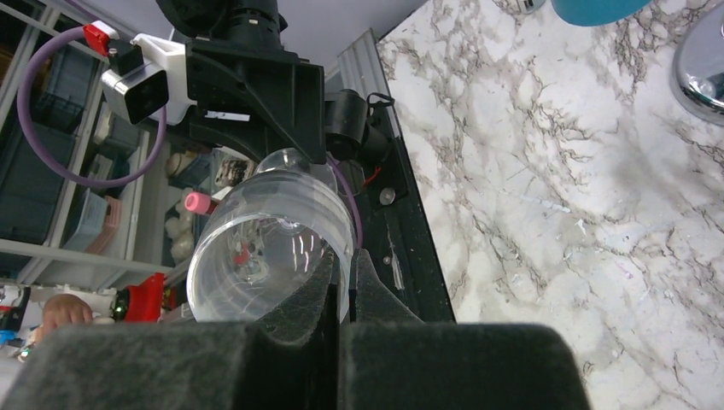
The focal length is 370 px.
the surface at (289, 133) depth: 11 inches
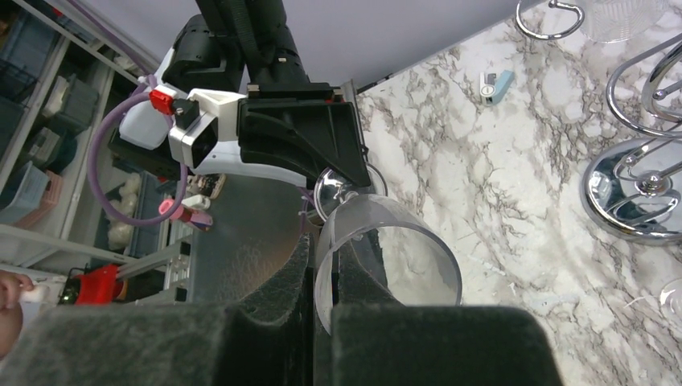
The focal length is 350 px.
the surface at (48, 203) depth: 70 inches
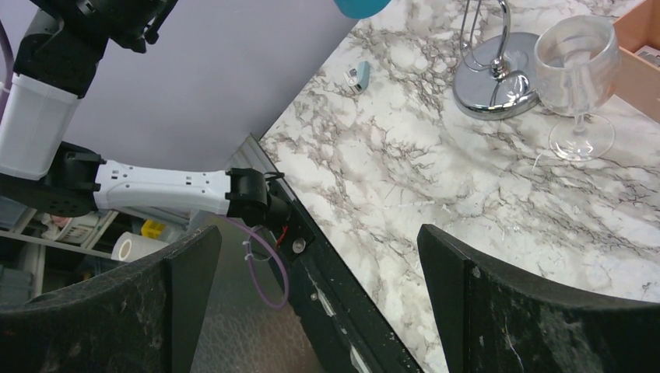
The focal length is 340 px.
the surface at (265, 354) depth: 23 inches
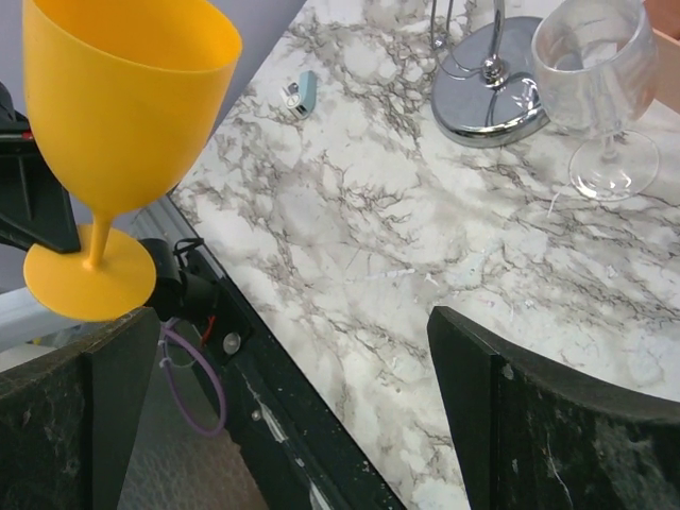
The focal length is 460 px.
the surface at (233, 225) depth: 27 inches
